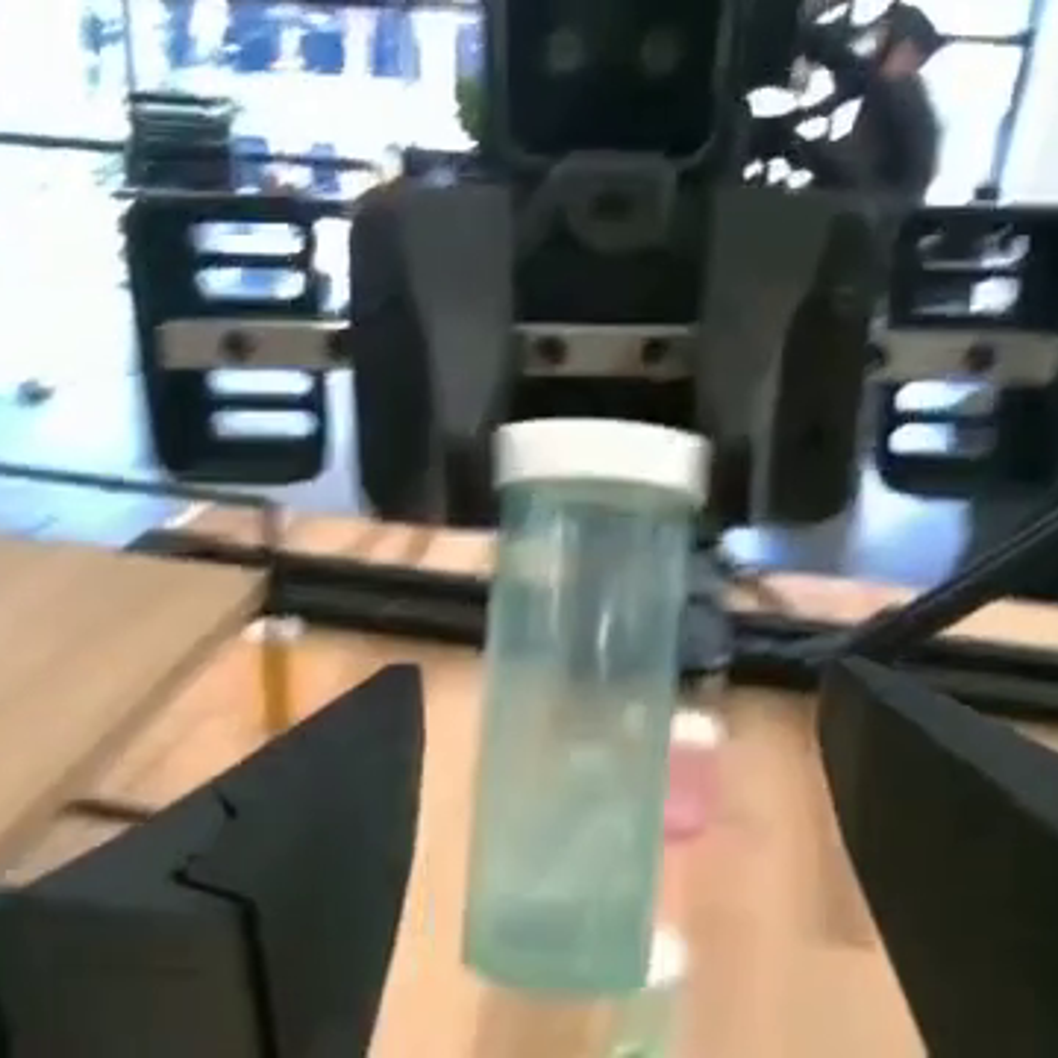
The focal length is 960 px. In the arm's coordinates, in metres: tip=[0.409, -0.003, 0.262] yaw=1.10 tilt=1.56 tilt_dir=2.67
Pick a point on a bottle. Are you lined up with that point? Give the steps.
Bottle: at (577, 733)
Spot straight below the gripper: (620, 704)
Offset right in the picture ≈ -0.005 m
Offset up in the picture ≈ -0.004 m
Picture right, in the arm's axes = (cos(yaw), sin(yaw)) = (cos(1.10), sin(1.10)) = (0.454, 0.891)
Picture up, in the arm's axes = (-sin(yaw), cos(yaw)) = (-0.891, 0.454)
Move = offset right × picture right + offset up × picture up = -0.005 × (0.454, 0.891) + (-0.004) × (-0.891, 0.454) = (0.001, -0.006) m
Target = tip + move = (0.409, -0.003) + (0.001, -0.006) = (0.410, -0.009) m
Length of the move = √(0.001² + (-0.006)²) = 0.006 m
Lined up (within 0.02 m)? 0.006 < 0.02, so yes
